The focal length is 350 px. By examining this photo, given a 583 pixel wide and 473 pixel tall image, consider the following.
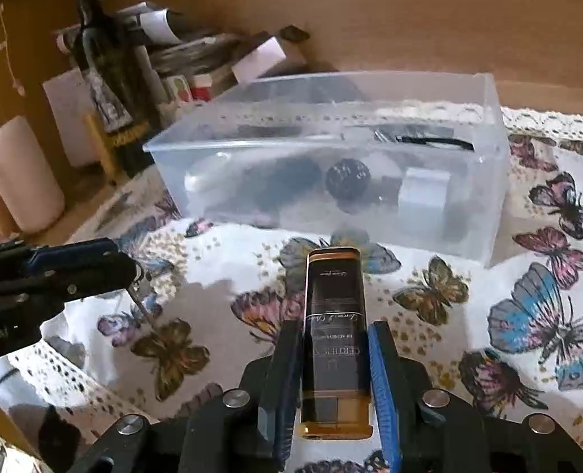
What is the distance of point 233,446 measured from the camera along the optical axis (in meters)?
0.066

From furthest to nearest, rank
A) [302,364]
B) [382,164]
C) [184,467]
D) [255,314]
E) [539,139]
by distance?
[539,139], [255,314], [382,164], [302,364], [184,467]

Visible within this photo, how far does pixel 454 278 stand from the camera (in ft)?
0.612

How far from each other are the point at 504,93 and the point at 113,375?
1.609ft

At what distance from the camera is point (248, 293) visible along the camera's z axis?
215mm

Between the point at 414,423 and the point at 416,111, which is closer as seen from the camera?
the point at 414,423

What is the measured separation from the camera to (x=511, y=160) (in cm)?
26.2

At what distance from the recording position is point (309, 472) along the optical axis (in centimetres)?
12.2

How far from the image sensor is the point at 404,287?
190 mm

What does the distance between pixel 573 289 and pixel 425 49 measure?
1.112 ft

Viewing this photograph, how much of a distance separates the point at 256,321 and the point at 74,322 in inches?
5.95

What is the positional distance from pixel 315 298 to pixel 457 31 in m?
0.386

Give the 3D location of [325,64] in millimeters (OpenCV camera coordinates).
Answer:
(41, -232, 428)

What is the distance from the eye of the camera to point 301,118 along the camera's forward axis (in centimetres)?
39.0

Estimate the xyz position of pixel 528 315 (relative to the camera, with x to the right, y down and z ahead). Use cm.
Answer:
(12.6, 4.2, 15.2)

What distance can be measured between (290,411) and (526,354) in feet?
0.424

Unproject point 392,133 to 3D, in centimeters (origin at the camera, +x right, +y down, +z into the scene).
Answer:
(10.3, -10.8, 34.1)

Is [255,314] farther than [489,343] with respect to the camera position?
Yes

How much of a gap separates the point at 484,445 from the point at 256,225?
0.225 meters

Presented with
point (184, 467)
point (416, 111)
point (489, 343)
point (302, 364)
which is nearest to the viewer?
point (184, 467)

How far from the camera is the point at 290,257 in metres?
0.231

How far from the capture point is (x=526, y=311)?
0.507 ft
